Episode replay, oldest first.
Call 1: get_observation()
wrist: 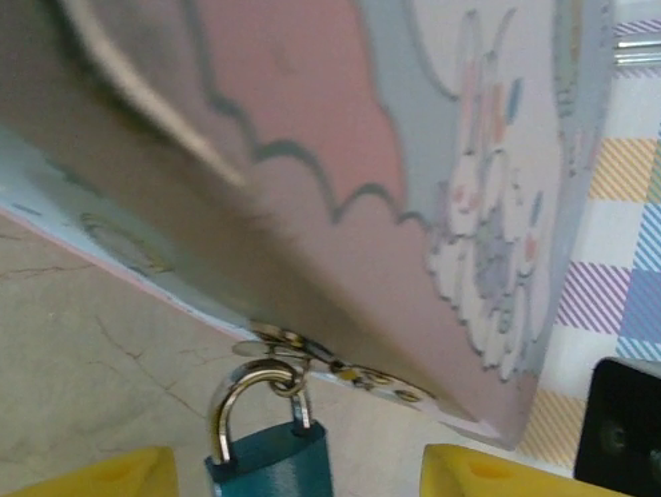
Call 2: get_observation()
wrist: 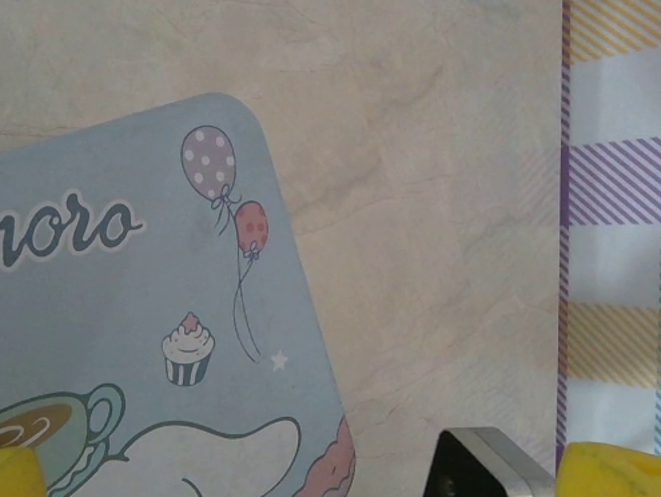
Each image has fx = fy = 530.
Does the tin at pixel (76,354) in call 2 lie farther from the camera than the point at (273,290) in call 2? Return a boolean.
false
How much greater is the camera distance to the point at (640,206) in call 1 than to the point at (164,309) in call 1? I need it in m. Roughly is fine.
0.58 meters
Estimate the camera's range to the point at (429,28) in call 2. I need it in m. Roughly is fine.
0.34 meters
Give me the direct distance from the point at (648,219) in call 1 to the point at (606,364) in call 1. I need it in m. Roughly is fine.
0.64 meters
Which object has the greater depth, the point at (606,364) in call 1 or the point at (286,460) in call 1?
the point at (606,364) in call 1
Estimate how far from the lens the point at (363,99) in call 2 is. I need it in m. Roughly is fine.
0.29 meters
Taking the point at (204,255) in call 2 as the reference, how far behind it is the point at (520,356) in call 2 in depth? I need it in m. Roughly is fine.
0.35 meters
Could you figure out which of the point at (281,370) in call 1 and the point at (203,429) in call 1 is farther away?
the point at (203,429) in call 1
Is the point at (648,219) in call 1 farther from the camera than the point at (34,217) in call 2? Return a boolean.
true
